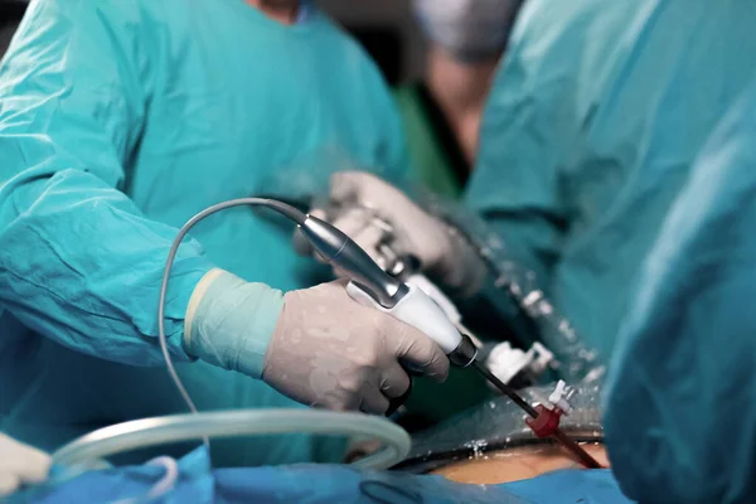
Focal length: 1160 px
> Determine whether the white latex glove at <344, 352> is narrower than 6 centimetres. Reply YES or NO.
NO
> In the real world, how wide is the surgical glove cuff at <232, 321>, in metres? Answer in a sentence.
Side to side, the width of the surgical glove cuff at <232, 321> is about 0.065 metres.
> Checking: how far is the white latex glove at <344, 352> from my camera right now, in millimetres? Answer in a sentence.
From the lens, the white latex glove at <344, 352> is about 745 millimetres away.
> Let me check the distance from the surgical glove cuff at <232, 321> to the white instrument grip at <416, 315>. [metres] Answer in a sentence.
Between the surgical glove cuff at <232, 321> and the white instrument grip at <416, 315>, the distance is 0.121 metres.
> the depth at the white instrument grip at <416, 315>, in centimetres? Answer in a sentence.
In camera coordinates, the white instrument grip at <416, 315> has a depth of 76.3 centimetres.
